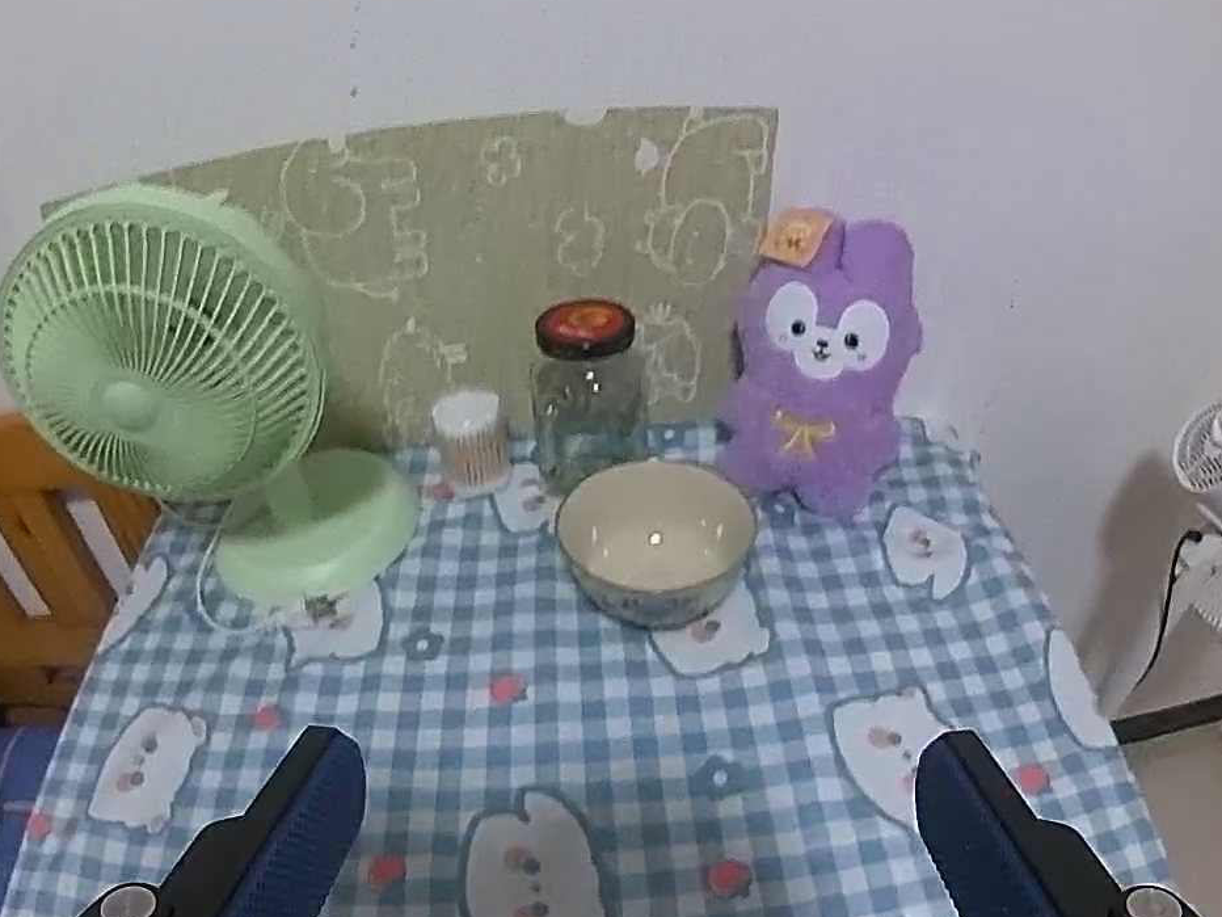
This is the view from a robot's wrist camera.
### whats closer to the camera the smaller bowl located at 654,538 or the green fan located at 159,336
the green fan

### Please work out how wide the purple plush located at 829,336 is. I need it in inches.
4.7 inches

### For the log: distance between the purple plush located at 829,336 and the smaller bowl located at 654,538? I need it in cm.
18.8 centimeters

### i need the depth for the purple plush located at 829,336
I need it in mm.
549 millimeters

